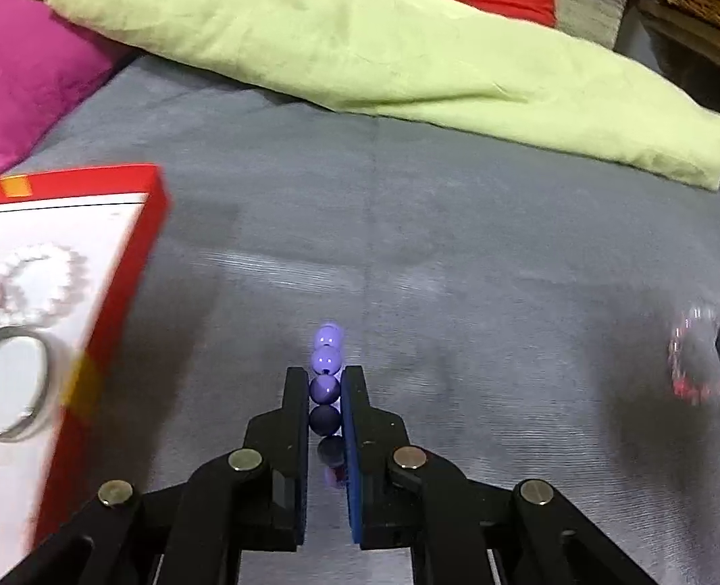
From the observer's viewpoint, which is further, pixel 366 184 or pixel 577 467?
pixel 366 184

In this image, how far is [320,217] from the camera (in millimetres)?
260

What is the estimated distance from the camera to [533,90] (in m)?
0.370

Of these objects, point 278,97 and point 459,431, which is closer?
point 459,431

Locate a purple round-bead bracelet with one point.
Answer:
[327, 350]

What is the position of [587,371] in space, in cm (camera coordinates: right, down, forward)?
(12.6, 4.4, 20.1)

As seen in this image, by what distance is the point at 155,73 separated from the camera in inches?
14.33

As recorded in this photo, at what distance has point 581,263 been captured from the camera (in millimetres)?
259

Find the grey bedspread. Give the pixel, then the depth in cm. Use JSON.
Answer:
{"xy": [454, 215], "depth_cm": 27.8}

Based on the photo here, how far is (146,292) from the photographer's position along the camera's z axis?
20.1cm

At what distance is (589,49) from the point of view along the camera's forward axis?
16.11 inches

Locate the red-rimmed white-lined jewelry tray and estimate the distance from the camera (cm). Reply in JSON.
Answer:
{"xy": [11, 473], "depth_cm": 11.8}

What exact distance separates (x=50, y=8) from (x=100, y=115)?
164 mm

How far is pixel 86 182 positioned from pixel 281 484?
23.8cm

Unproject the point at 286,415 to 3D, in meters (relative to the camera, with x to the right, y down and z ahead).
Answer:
(-0.018, 0.030, 0.098)

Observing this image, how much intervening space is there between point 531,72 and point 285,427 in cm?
43.8

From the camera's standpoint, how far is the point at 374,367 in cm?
19.3

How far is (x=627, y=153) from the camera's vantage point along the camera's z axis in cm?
37.2

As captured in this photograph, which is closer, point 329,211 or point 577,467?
point 577,467

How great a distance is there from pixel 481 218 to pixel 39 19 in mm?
483
